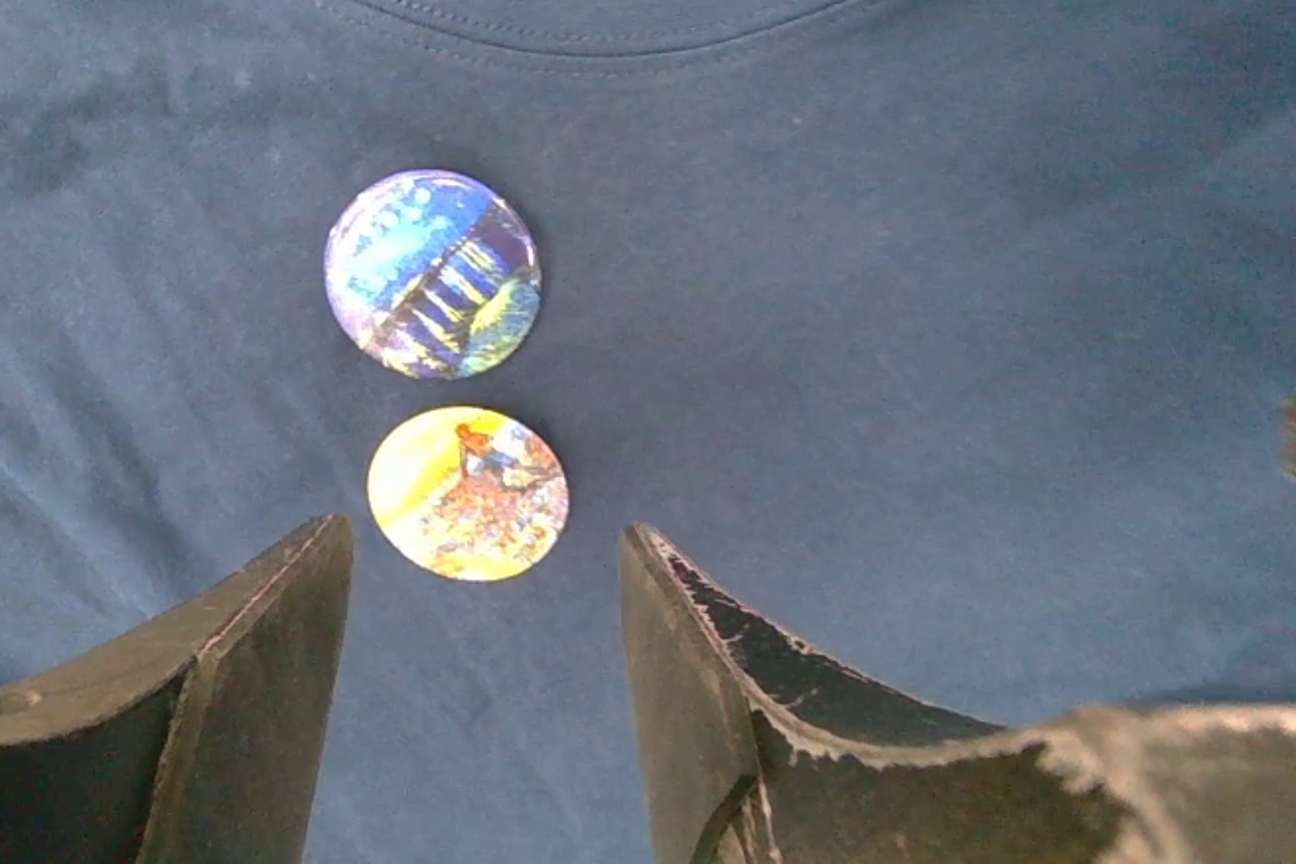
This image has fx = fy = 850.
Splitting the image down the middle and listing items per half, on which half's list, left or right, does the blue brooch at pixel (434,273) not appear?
Right.
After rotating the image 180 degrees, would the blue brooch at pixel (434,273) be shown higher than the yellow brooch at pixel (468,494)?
No.
